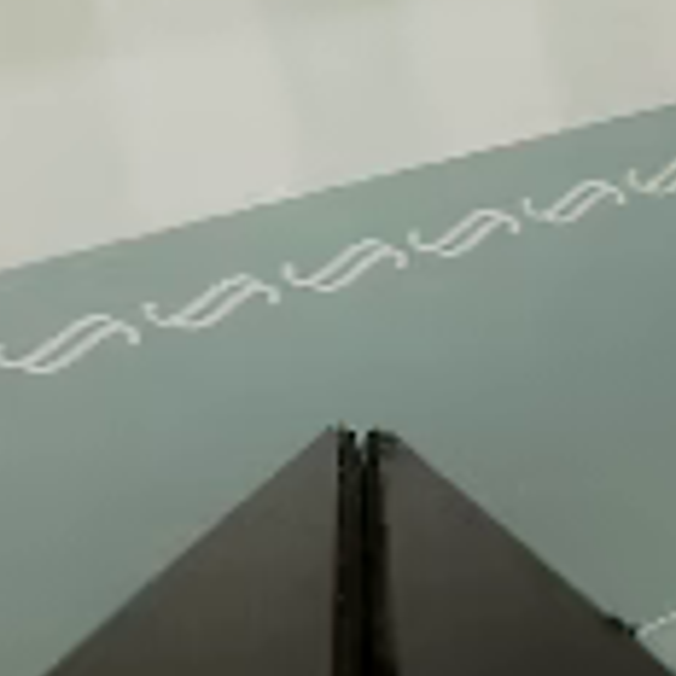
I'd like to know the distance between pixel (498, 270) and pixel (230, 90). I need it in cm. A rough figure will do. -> 8
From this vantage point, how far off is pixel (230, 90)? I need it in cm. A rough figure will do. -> 32
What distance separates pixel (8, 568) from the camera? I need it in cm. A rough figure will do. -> 29
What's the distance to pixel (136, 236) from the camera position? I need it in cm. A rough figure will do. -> 31
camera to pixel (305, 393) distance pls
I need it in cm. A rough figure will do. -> 32
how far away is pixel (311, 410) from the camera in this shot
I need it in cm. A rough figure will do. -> 32
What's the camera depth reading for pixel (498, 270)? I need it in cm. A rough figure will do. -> 35
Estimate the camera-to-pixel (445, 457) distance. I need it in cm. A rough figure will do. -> 34
